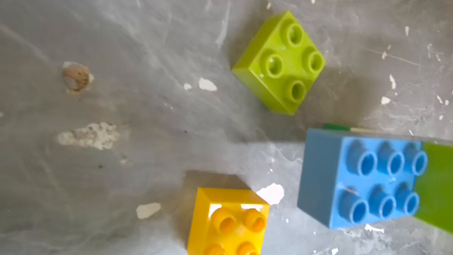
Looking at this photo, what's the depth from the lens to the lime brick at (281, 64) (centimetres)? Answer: 10.8 cm, roughly.
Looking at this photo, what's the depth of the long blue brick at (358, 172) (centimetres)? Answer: 8.7 cm, roughly.
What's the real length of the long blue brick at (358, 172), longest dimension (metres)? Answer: Looks like 0.049 m.
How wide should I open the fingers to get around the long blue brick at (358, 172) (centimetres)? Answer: Probably around 3.0 cm.
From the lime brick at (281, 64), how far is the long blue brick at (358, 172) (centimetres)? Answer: Roughly 5.2 cm.
